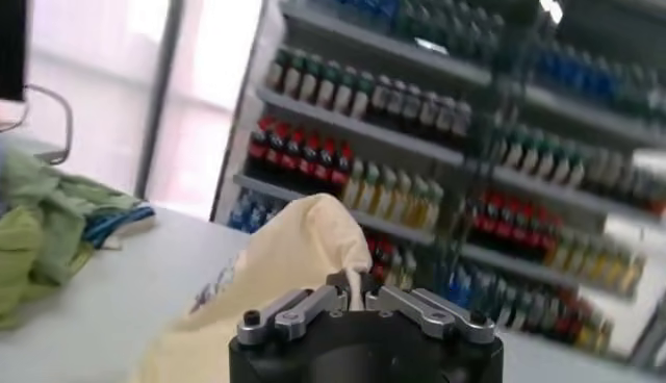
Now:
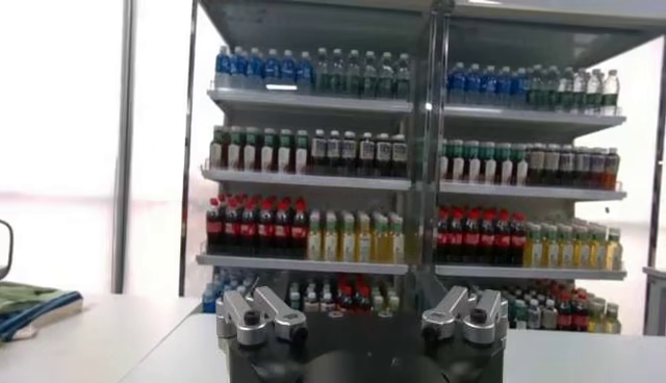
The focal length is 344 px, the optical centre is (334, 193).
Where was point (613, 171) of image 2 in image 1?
out of view
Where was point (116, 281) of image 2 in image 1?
[141, 172]
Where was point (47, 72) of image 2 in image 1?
out of view
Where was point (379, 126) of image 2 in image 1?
[445, 88]
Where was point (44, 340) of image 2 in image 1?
[128, 254]
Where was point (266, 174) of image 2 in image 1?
[321, 110]
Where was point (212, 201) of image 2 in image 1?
[259, 123]
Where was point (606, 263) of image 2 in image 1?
[622, 284]
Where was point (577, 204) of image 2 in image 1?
[609, 220]
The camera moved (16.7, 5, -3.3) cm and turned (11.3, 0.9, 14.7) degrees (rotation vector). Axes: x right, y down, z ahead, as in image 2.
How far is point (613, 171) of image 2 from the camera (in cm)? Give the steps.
Match in image 1: out of view, so can't triangulate
Depth ≈ 156.7 cm
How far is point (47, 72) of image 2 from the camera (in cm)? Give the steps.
Match in image 1: out of view, so can't triangulate
Depth ≈ 196.0 cm
